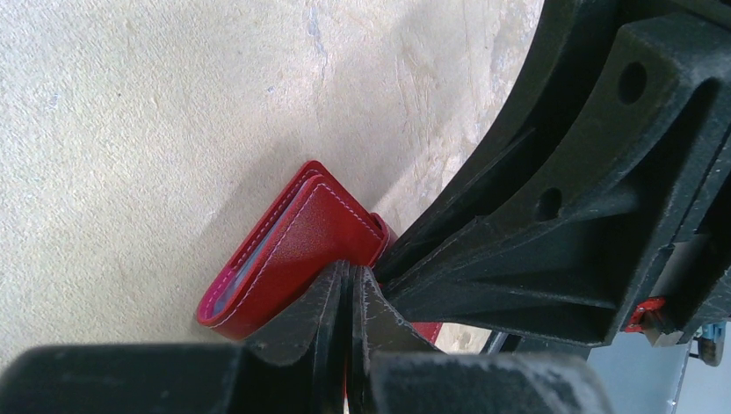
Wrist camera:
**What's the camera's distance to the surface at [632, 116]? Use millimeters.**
roughly 75 mm

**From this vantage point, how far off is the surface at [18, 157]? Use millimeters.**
roughly 109 mm

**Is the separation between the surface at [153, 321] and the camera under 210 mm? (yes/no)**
yes

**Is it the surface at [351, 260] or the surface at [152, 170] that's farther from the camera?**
the surface at [351, 260]

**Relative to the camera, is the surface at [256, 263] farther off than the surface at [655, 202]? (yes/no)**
yes

